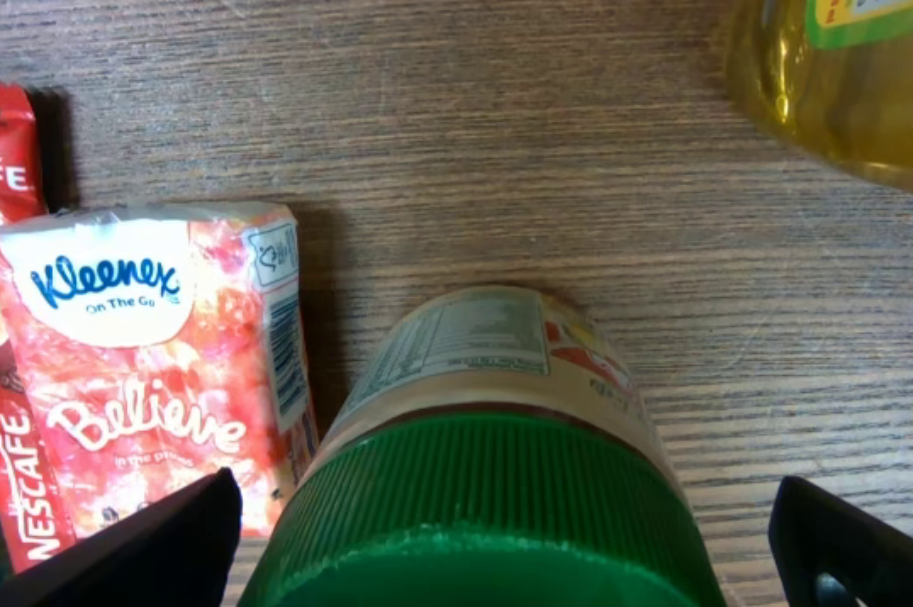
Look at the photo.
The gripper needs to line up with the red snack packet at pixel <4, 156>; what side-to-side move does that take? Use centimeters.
Left by 10.7 cm
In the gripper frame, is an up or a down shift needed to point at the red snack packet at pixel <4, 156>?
Up
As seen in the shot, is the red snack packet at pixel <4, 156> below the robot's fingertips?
No
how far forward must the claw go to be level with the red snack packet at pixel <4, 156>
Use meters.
0.046 m
